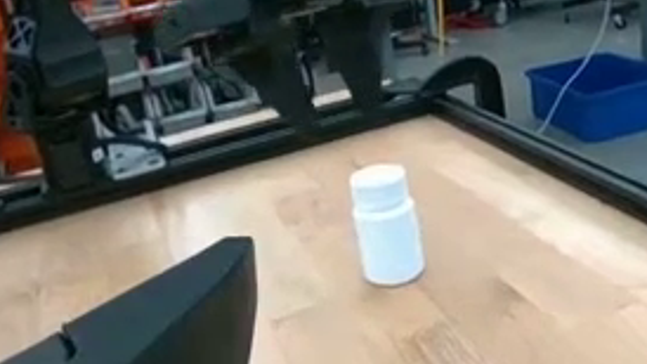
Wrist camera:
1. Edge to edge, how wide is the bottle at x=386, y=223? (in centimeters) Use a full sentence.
The bottle at x=386, y=223 is approximately 3.7 centimeters in width.
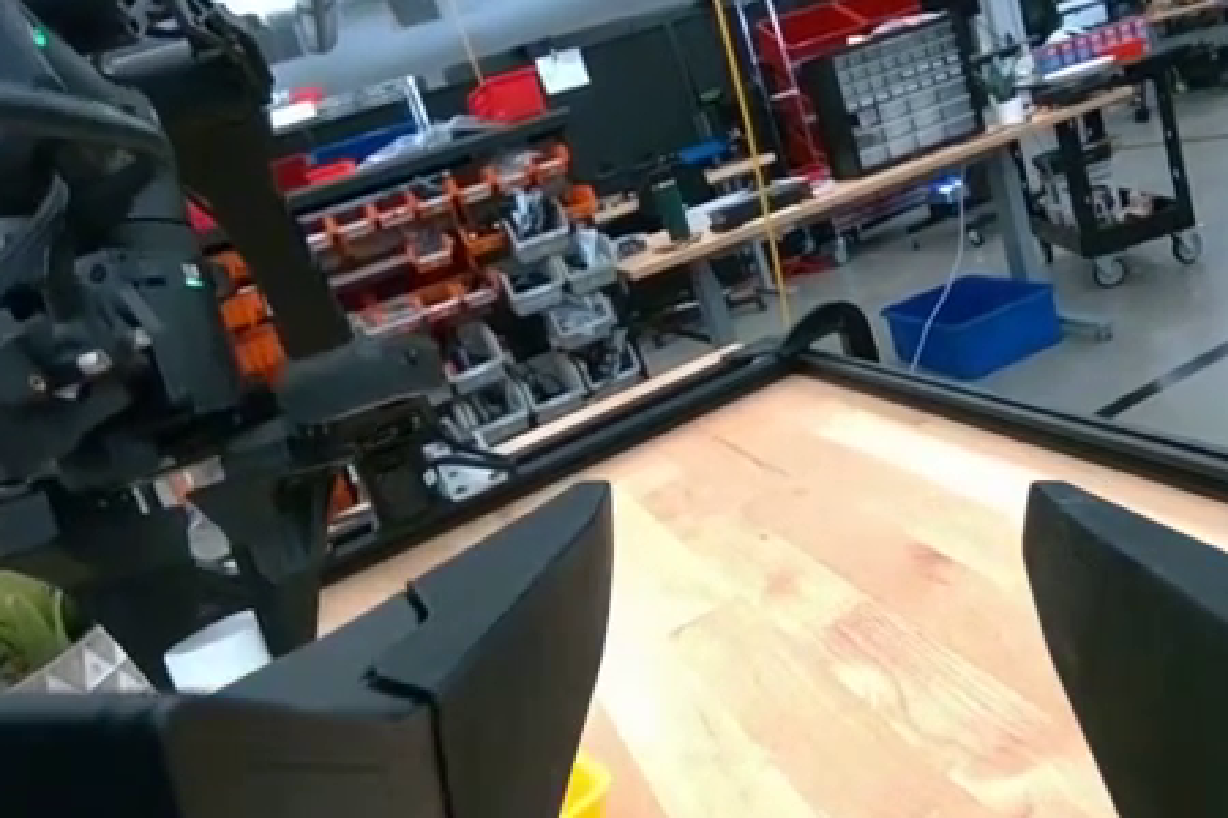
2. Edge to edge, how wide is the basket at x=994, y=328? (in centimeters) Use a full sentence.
The basket at x=994, y=328 is approximately 53.5 centimeters in width.
